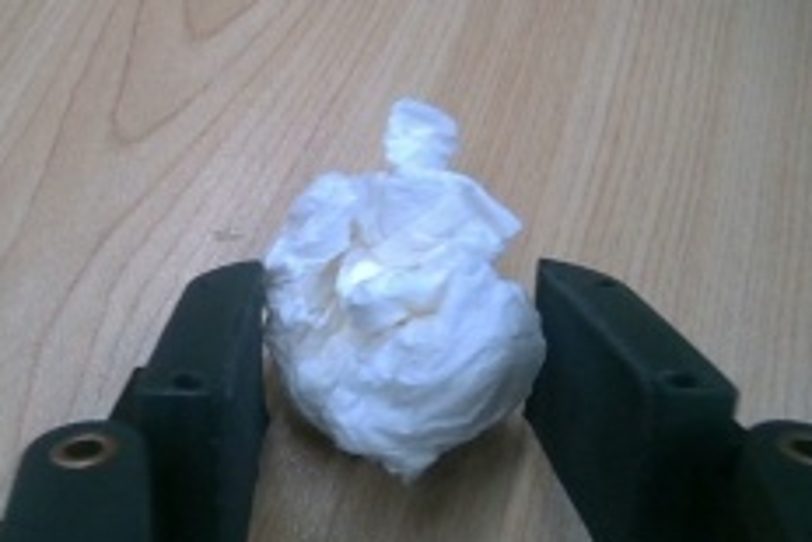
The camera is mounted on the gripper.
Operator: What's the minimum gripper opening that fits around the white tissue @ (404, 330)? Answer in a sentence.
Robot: The real-world width of the white tissue @ (404, 330) is close to 3.4cm.
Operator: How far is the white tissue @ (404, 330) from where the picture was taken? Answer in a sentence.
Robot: From where the picture was taken, the white tissue @ (404, 330) is about 8.3cm away.
